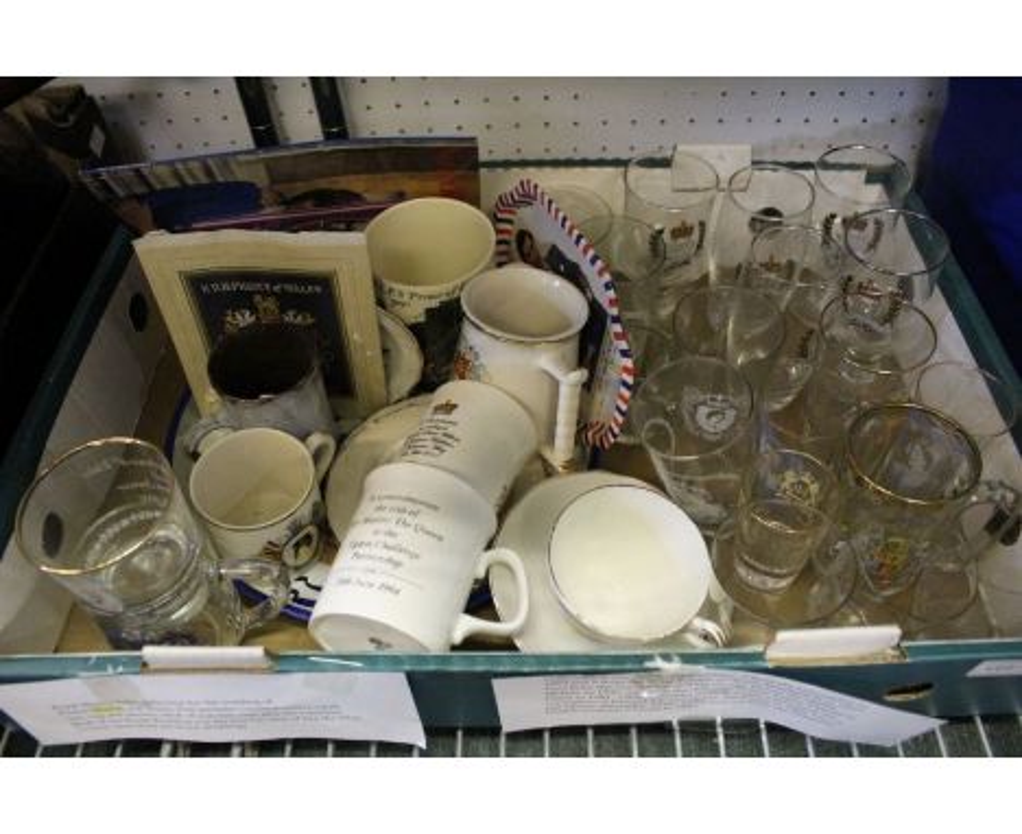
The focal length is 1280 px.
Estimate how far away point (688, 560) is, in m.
0.675
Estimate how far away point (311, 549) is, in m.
0.699
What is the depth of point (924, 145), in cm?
83.0
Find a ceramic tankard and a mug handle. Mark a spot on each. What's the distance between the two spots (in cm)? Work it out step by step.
Ceramic tankard: pixel (527, 348), depth ≈ 67.1 cm
Mug handle: pixel (564, 409), depth ≈ 68.4 cm
Difference in the image plane ≈ 3.8 cm
Depth difference = 68.4 − 67.1 = 1.3 cm
Distance = √(difference in the image plane² + depth difference²) = √(3.8² + 1.3²) = 4.0 cm
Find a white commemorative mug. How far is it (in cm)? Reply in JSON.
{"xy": [413, 566], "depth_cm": 61.7}
